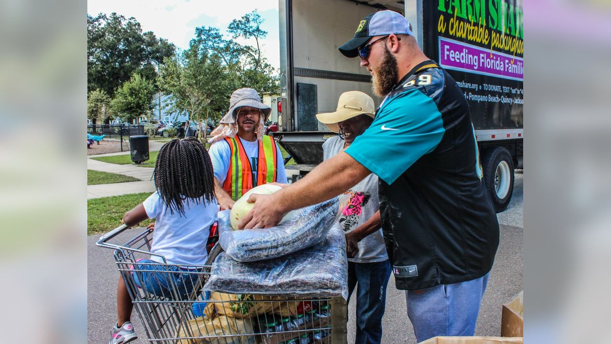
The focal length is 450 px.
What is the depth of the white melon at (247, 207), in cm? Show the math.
Edges: (231, 227), (277, 185)
Real size: about 25.0 cm
Size in the image = sqrt((277 - 231)^2 + (227 - 185)^2) = 62 px
Distance from the camera = focal length * real size / size in the image = 450 * 25.0 / 62 = 181.5 cm
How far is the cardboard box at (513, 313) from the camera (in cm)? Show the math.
Edges: (521, 290), (521, 337)
Real size: about 24.0 cm
Size in the image = 337 - 290 = 47 px
Distance from the camera = focal length * real size / size in the image = 450 * 24.0 / 47 = 229.8 cm
